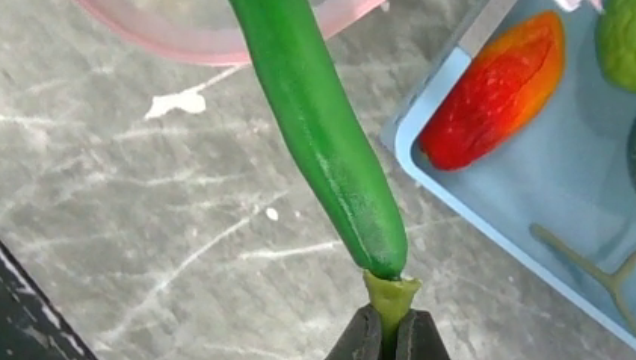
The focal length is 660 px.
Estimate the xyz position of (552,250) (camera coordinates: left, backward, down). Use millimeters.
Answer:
(-164, -440, 49)

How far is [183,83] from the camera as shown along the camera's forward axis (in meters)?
0.391

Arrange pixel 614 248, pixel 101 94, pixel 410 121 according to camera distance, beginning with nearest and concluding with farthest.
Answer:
pixel 410 121 < pixel 101 94 < pixel 614 248

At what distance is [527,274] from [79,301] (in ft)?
0.950

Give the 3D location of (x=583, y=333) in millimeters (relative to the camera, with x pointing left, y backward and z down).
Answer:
(-200, -463, 115)

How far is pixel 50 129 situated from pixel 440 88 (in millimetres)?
213

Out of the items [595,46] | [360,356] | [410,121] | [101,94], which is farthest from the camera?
[595,46]

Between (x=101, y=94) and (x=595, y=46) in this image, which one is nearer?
(x=101, y=94)

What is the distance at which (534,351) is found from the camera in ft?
1.505

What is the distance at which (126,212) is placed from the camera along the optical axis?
399 millimetres

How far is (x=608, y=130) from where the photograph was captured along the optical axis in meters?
0.433

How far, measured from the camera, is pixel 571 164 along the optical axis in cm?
43.3

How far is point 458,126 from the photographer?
37.5 cm

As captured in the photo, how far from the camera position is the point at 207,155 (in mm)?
400

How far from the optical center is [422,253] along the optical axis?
0.431m

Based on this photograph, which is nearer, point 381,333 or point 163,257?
point 381,333

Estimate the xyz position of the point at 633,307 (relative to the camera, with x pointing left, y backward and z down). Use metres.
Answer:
(-0.238, -0.460, 0.096)

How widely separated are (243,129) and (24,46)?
0.388 ft

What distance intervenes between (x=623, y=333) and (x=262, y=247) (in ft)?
0.748

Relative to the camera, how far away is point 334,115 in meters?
0.134

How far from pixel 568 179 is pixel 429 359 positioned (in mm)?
368

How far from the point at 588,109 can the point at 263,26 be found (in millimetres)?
353

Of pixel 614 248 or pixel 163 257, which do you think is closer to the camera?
pixel 163 257
